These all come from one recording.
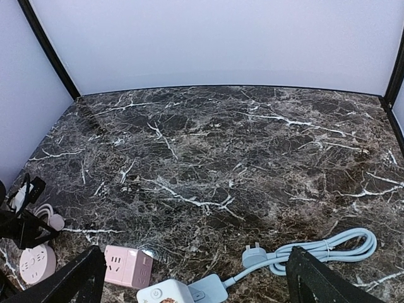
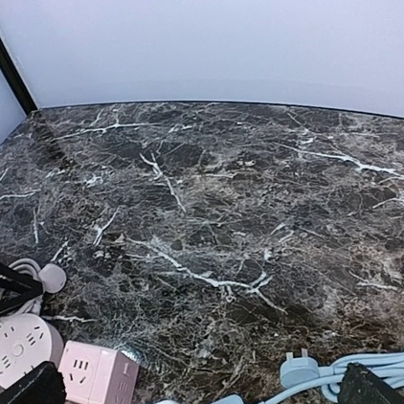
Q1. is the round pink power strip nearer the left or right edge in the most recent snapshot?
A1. left

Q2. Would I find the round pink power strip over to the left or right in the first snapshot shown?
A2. left

